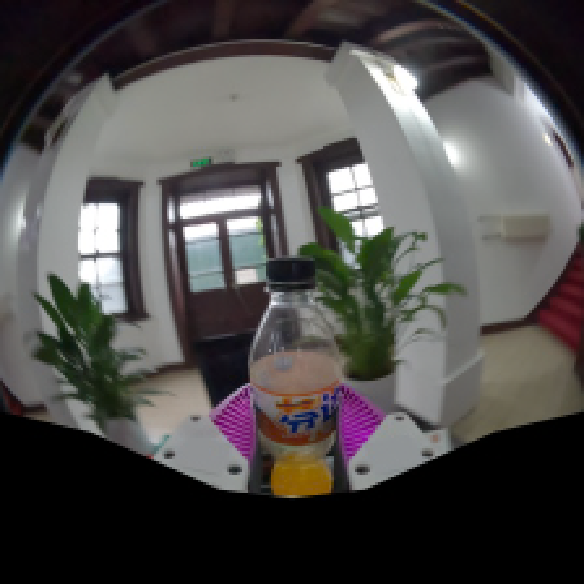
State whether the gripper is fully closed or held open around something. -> Held open around a bottle
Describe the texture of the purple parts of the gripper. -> The purple parts have a ribbed texture of thin parallel lines.
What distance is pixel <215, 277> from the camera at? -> In this image, the depth of pixel <215, 277> is roughly 4.07 metres.
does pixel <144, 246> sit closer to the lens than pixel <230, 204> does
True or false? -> True
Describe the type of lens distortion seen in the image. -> Strong fisheye distortion
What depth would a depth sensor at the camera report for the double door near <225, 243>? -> The range from the camera to the double door near <225, 243> is 4.08 metres.
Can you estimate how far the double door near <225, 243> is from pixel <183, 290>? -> The distance from pixel <183, 290> to the double door near <225, 243> is 1.18 metres.
